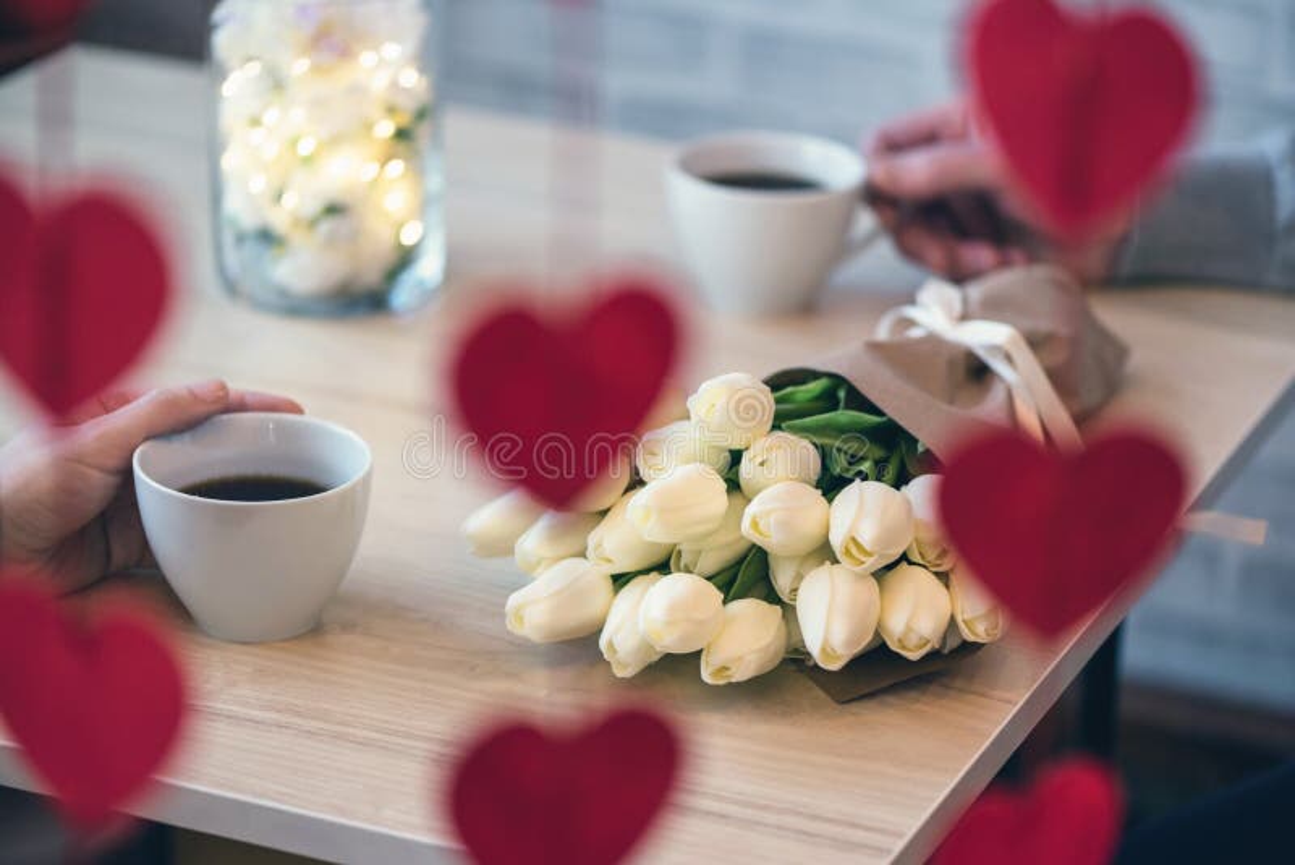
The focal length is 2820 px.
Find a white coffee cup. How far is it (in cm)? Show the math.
Pixel: (254, 538)
Edge pixels: (183, 601), (339, 426)
Apparent size = √((339 − 183)² + (601 − 426)²) = 234 px
Physical size ≈ 9.2 cm
Depth = focal length × physical size / apparent size = 2820 × 9.2 / 234 = 110.9 cm
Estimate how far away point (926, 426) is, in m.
1.170
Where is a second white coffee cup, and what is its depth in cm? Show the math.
Pixel: (766, 217)
Edge pixels: (674, 222), (868, 211)
Apparent size = √((868 − 674)² + (222 − 211)²) = 194 px
Physical size ≈ 10.3 cm
Depth = focal length × physical size / apparent size = 2820 × 10.3 / 194 = 149.7 cm
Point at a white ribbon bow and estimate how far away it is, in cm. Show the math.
Pixel: (994, 357)
Edge pixels: (917, 298), (1082, 439)
Apparent size = √((1082 − 917)² + (439 − 298)²) = 217 px
Physical size ≈ 9.8 cm
Depth = focal length × physical size / apparent size = 2820 × 9.8 / 217 = 127.4 cm
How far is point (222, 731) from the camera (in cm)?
106.7
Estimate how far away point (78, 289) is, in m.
0.755
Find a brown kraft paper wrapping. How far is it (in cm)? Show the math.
Pixel: (970, 402)
Edge pixels: (811, 677), (1044, 266)
Apparent size = √((1044 − 811)² + (677 − 266)²) = 472 px
Physical size ≈ 21.2 cm
Depth = focal length × physical size / apparent size = 2820 × 21.2 / 472 = 126.7 cm
